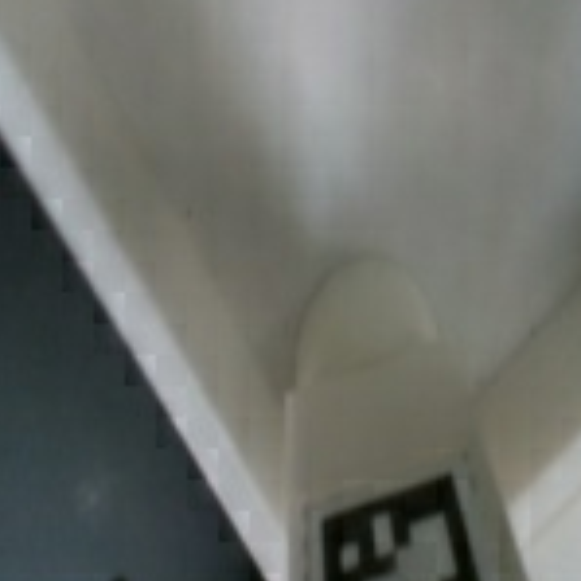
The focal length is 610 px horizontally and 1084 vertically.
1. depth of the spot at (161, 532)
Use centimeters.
Maybe 15.4 centimeters.
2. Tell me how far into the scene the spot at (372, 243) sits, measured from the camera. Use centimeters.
Close to 13.2 centimeters.
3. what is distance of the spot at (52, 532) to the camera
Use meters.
Roughly 0.154 meters.
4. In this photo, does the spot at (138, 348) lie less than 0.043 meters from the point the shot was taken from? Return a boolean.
False
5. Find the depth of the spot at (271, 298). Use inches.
Maybe 5.3 inches.
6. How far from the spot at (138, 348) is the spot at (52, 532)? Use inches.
Around 2.4 inches.
